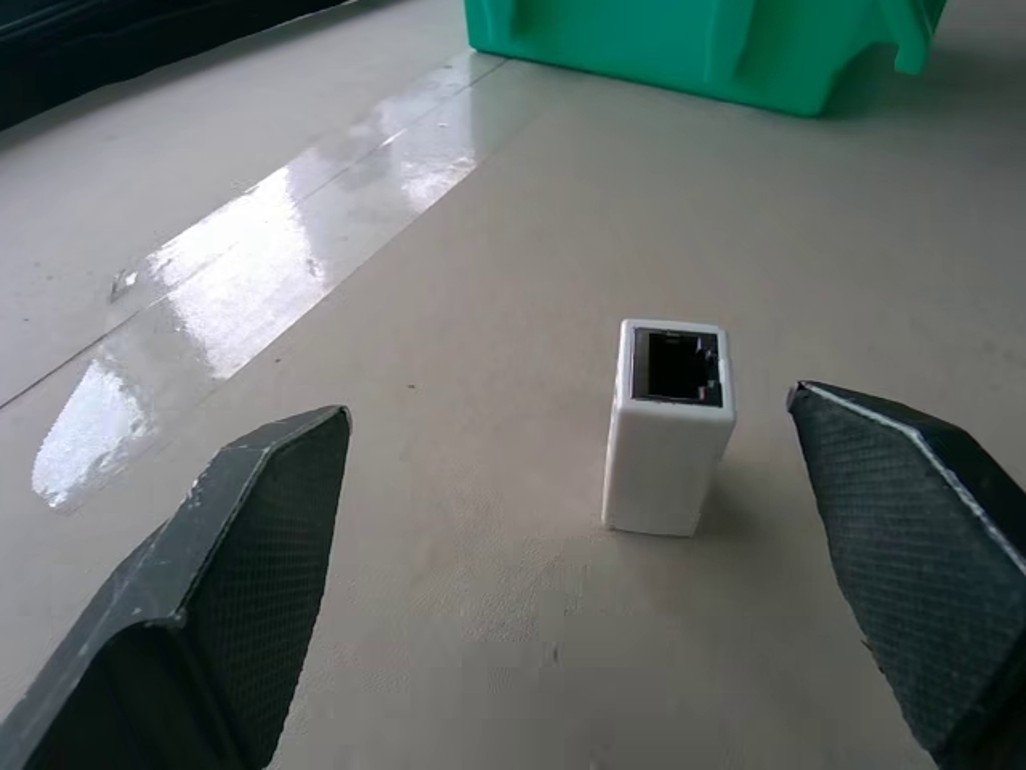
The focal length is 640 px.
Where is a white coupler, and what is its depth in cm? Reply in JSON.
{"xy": [670, 422], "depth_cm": 9.4}
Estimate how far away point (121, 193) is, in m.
0.223
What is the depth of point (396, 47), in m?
0.305
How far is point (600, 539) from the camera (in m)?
0.118
